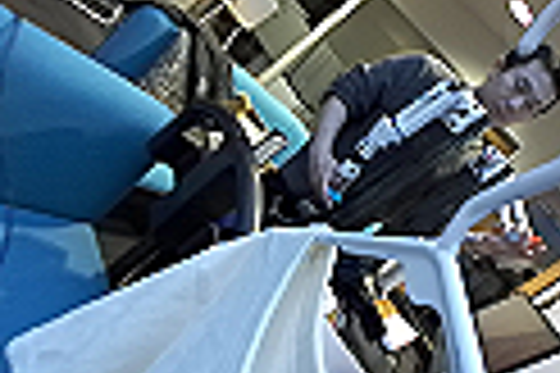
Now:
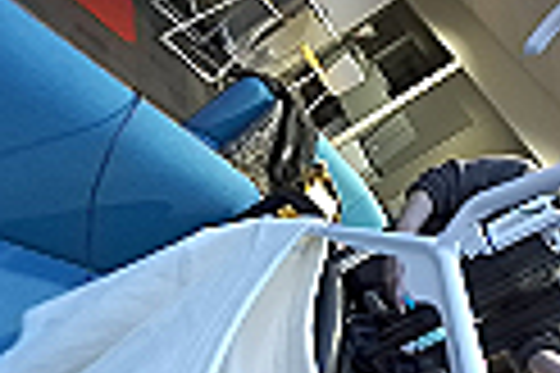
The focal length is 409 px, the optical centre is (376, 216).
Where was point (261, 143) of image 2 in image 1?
[173, 76]
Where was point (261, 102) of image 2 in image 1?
[165, 34]
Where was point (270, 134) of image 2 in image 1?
[181, 65]
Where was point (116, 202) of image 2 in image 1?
[22, 132]
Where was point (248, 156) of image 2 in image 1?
[161, 93]
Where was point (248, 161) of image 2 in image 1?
[162, 97]
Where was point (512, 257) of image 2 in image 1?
[418, 142]
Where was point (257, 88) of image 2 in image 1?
[157, 19]
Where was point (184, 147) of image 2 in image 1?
[82, 70]
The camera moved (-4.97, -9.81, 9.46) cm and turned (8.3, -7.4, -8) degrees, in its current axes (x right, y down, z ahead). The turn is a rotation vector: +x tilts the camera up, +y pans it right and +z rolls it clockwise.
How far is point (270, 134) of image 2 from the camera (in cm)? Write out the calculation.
In image 1: (181, 65)
Lens distortion: small
Without the rotation = (181, 65) rotated by (-8.3, 7.4, 8) degrees = (266, 115)
Shift in y = 115 - 134 = -19 px
Pixels from centre = 115 - 216 = -101 px
Depth = (focal length * move down - pixels from centre * move ahead) / shift = (409 * (-9.81) - (-101) * 9.46) / (-19) = (-4012.29 - (-955.46)) / (-19) = -3056.83 / (-19) = 160.9 cm
